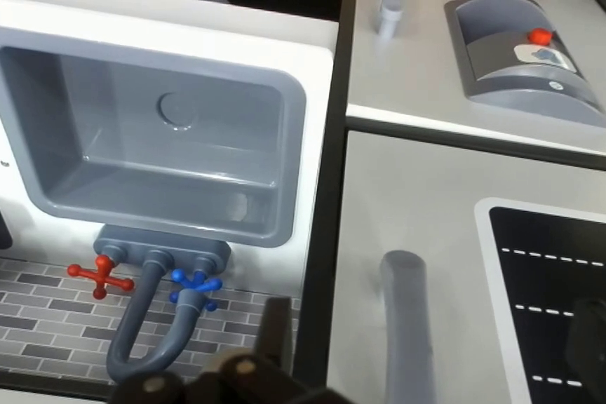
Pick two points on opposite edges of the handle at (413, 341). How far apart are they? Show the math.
Actual size ≈ 1.6 cm
Endpoints: (386, 343), (430, 340)
Size in pixels = √((430 − 386)² + (343 − 340)²) = 44 px
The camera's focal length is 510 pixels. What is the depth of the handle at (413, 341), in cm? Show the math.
Depth = focal length × actual size ÷ size in pixels = 510 × 1.6 ÷ 44 = 18.5 cm
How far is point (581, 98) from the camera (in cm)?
36.4
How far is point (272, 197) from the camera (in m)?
0.53
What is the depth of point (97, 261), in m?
0.47
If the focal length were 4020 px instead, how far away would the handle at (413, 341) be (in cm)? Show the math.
Depth = focal length × actual size ÷ size in pixels = 4020 × 1.6 ÷ 44 = 146.2 cm
